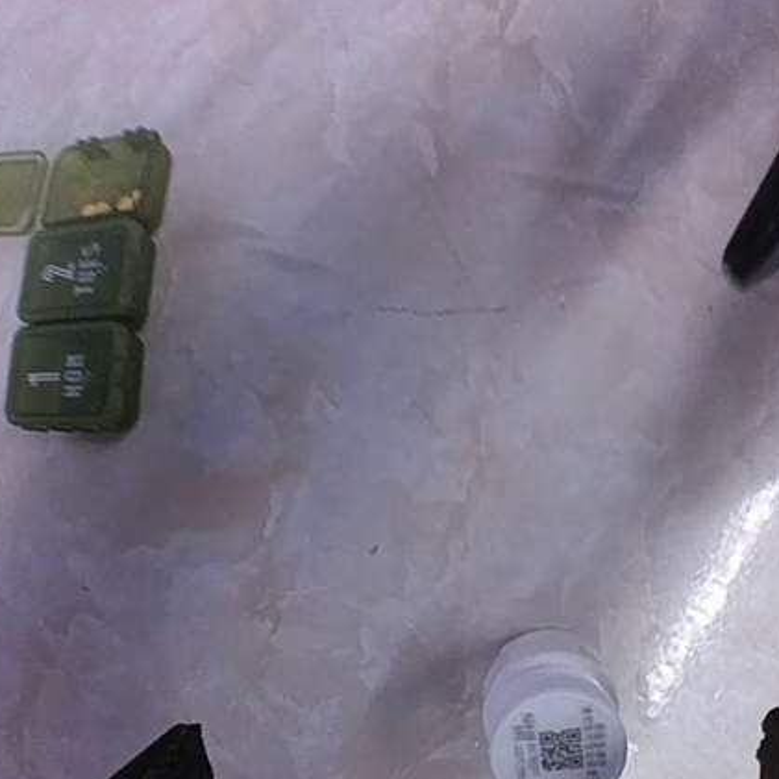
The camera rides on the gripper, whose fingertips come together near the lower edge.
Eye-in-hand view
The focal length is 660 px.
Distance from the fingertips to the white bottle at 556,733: 0.020 metres.
